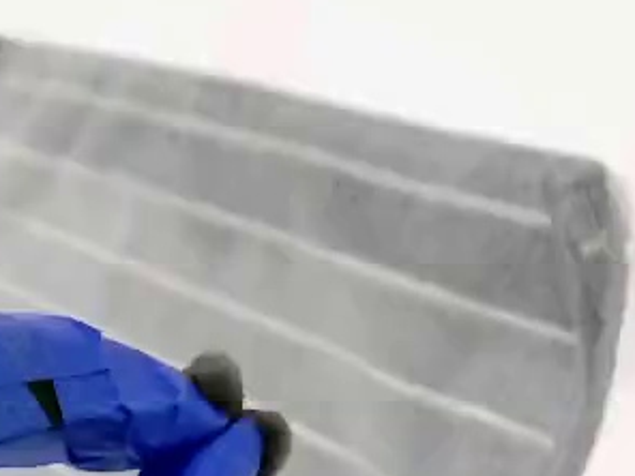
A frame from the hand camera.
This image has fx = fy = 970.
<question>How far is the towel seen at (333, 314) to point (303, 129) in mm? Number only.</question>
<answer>52</answer>
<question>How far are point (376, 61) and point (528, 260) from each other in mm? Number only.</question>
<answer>69</answer>
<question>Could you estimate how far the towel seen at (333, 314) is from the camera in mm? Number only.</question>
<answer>249</answer>
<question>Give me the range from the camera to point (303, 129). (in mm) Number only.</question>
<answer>265</answer>
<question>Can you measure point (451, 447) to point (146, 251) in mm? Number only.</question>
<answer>122</answer>
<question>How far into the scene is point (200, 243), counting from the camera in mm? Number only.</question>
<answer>285</answer>
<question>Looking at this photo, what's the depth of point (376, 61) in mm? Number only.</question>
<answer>253</answer>
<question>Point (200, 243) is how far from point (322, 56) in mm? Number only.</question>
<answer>64</answer>
